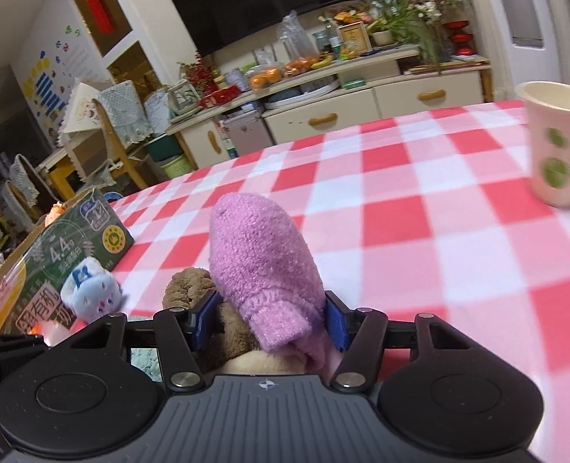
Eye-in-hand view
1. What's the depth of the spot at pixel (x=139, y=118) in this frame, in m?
Roughly 1.531 metres.
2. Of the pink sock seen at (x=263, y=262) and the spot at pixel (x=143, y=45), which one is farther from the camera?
The spot at pixel (x=143, y=45).
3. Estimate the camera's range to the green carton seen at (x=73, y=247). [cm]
Roughly 26.8 centimetres.
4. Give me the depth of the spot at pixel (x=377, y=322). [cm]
Roughly 9.3 centimetres.
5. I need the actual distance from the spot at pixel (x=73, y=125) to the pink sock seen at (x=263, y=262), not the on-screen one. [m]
Roughly 1.750 metres.
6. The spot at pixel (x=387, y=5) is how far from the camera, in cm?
Roughly 94.5 centimetres.
